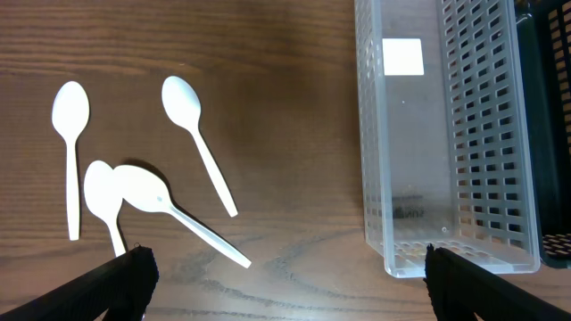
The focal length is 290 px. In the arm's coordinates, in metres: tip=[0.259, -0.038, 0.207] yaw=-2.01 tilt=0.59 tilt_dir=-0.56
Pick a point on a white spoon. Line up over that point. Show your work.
White spoon: pixel (70, 111)
Where the gripper would land: (270, 218)
Offset right in the picture ≈ -0.216 m
Offset up in the picture ≈ 0.110 m
Picture right, in the arm's axes = (cos(yaw), sin(yaw)) = (cos(-2.01), sin(-2.01)) = (-0.425, -0.905)
Picture up, in the arm's axes = (-sin(yaw), cos(yaw)) = (0.905, -0.425)
Move = offset right × picture right + offset up × picture up = -0.216 × (-0.425, -0.905) + 0.110 × (0.905, -0.425) = (0.191, 0.149) m
New position = tip + move = (0.259, -0.038) + (0.191, 0.149) = (0.450, 0.111) m
Distance to move = √(0.191² + 0.149²) = 0.242 m
Lined up before moving (within 0.02 m)? 0.242 ≥ 0.02, so no
